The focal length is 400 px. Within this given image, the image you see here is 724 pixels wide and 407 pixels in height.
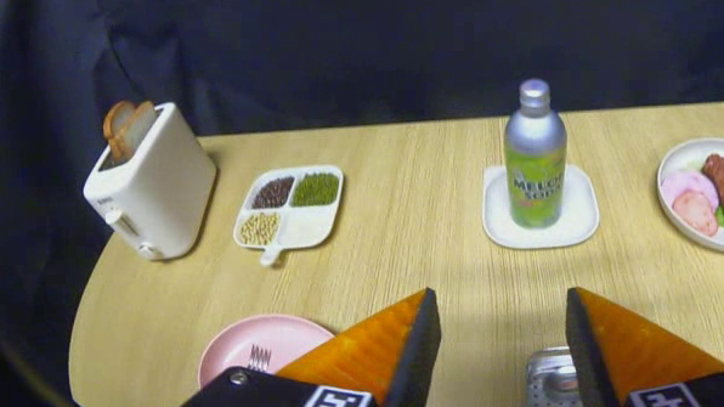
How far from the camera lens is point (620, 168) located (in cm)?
44.9

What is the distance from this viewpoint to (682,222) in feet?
1.09

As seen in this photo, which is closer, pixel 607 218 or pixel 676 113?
pixel 607 218

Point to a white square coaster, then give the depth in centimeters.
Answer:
(581, 220), 41.5 centimeters

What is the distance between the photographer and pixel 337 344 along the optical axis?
117 mm

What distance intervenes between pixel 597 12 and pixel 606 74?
13.5 centimetres

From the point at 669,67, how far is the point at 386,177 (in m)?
0.53

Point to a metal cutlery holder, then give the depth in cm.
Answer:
(552, 399), 27.3 cm

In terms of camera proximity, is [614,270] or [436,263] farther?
[436,263]

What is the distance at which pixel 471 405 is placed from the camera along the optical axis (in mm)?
324

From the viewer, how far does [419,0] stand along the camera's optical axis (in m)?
0.55

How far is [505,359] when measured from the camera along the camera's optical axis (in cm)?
34.5

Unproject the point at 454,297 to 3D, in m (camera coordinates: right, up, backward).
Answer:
(0.093, -0.118, -0.414)

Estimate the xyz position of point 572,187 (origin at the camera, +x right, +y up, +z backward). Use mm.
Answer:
(262, 17, -449)

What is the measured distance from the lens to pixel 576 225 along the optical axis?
41.3cm

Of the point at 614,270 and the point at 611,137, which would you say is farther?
the point at 611,137

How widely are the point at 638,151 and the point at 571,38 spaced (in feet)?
0.79

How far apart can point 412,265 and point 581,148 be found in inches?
12.13

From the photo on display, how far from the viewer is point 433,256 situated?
0.46m

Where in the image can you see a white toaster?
(151, 194)

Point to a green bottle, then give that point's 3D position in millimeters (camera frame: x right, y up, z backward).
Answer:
(535,158), at (158, 46, -339)

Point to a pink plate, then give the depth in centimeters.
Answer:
[265,335], 42.9 centimeters
